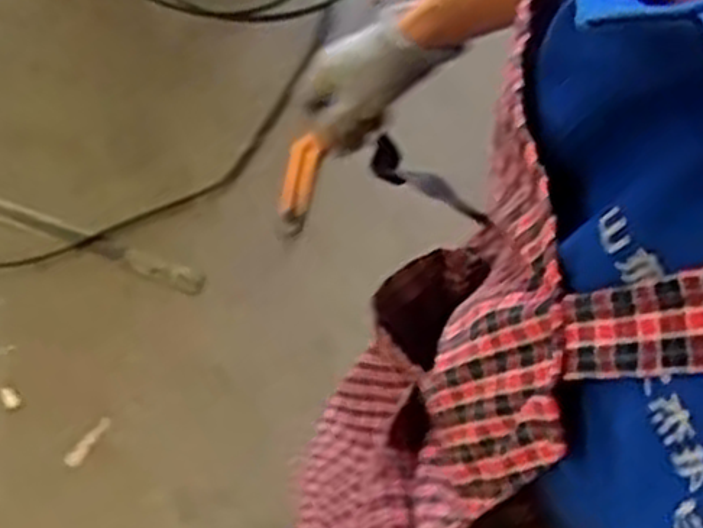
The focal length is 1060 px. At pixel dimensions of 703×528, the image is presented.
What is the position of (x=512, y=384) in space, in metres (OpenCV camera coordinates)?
(0.048, 0.036, 0.319)

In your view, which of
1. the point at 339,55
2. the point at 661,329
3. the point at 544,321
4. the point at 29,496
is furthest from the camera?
the point at 29,496

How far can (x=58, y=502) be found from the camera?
1.436m

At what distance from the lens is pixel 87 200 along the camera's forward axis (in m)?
1.589

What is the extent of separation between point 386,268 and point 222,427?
0.343 metres

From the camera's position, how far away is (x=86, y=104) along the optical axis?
165.0 cm

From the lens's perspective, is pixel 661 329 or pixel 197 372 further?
pixel 197 372

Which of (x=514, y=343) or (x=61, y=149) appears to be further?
(x=61, y=149)

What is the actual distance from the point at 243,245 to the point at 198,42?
35.2 cm

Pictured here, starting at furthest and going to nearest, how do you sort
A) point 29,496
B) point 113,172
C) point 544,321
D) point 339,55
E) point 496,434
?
point 113,172
point 29,496
point 339,55
point 496,434
point 544,321

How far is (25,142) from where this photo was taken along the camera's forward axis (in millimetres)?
1609

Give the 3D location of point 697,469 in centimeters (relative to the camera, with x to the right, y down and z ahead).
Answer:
(7.7, 4.6, 24.0)

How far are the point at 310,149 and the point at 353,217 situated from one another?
0.129 m

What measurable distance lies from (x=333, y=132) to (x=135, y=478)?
0.816 m

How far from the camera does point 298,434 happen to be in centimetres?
151.1

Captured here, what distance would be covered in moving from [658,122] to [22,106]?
60.15 inches

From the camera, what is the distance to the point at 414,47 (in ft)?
2.446

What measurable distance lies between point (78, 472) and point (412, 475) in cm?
99.8

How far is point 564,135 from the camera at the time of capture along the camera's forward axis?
0.979ft

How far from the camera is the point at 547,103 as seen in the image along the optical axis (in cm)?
30.6

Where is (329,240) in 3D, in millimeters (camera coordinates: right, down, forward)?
(-34, -35, 1600)

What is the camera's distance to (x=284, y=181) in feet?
5.336

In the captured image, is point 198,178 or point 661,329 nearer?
point 661,329
